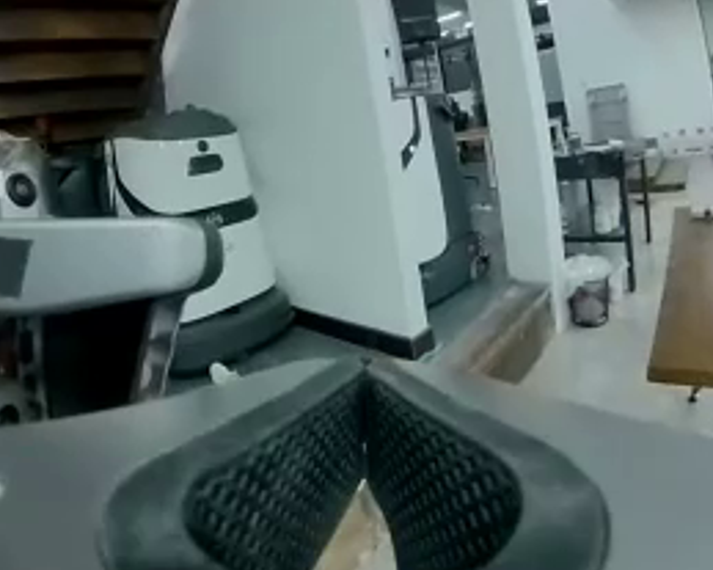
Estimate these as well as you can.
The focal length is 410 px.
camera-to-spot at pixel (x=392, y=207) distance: 1.43 m
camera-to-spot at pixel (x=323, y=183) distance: 1.62 m
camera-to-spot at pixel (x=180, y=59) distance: 2.15 m
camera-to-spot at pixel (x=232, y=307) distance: 1.78 m
